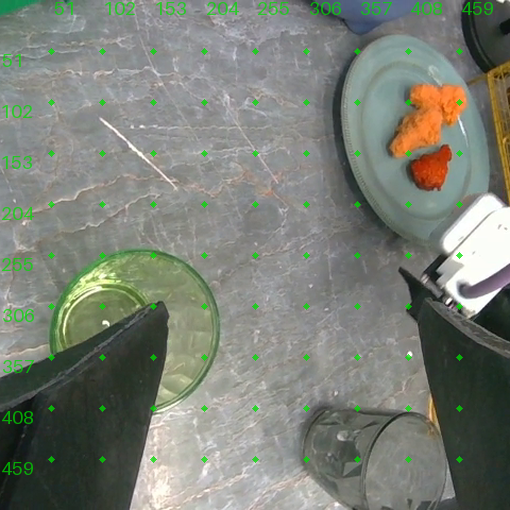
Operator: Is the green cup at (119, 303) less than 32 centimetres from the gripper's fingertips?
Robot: yes
